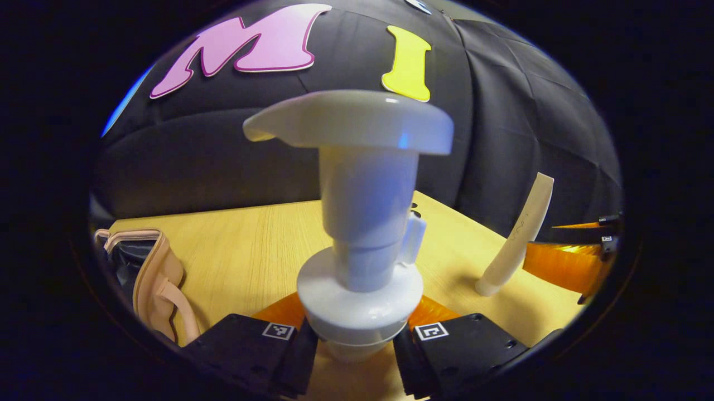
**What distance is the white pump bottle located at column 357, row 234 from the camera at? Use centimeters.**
5.2 cm.

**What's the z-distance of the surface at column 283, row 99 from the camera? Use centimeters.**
25.1 cm.

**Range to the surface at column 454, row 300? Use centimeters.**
16.3 cm.

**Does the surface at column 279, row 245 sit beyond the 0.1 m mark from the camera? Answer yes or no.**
Yes.

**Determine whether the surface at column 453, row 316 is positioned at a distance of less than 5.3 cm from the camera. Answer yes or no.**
No.

